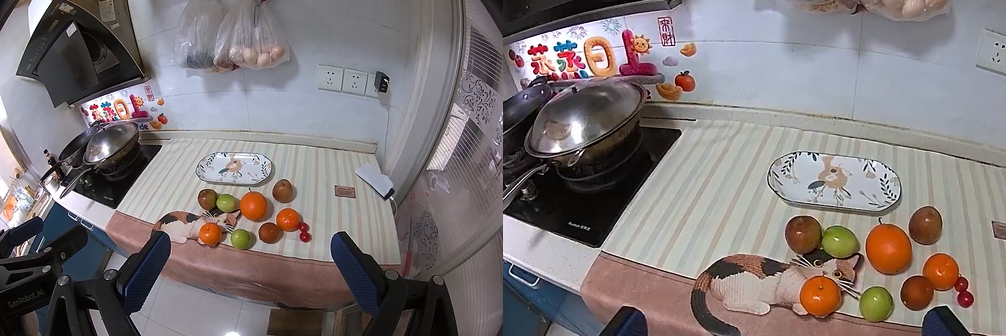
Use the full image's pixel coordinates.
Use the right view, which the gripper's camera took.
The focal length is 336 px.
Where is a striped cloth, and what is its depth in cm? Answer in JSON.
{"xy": [727, 178], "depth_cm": 73.1}
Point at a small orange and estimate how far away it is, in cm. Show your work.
Position in the image: (820, 296)
Opposite edges: (801, 287), (841, 303)
Size in the image = sqrt((841 - 801)^2 + (303 - 287)^2) = 43 px
True size: about 6.6 cm
Depth = focal length * true size / size in the image = 336 * 6.6 / 43 = 51.6 cm
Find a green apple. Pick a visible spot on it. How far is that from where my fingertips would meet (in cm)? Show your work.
Where the fingertips would meet: at (781, 297), depth: about 13.1 cm
Green apple: at (840, 241), depth: about 55.9 cm
Ahead = object depth - fingertip depth = 55.9 - 13.1 = 42.8 cm
Right of the fingertips: about 9.8 cm
Down from the fingertips: about 1.9 cm
Distance = sqrt(ahead^2 + right^2 + down^2) = sqrt(42.8^2 + 9.8^2 + 1.9^2) = 43.9 cm
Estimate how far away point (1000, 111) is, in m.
0.659
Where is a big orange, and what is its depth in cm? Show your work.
Position in the image: (888, 248)
Opposite edges: (889, 223), (889, 274)
Size in the image = 274 - 223 = 51 px
True size: about 8.5 cm
Depth = focal length * true size / size in the image = 336 * 8.5 / 51 = 56.0 cm
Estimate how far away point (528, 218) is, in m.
0.652
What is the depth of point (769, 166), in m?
0.754
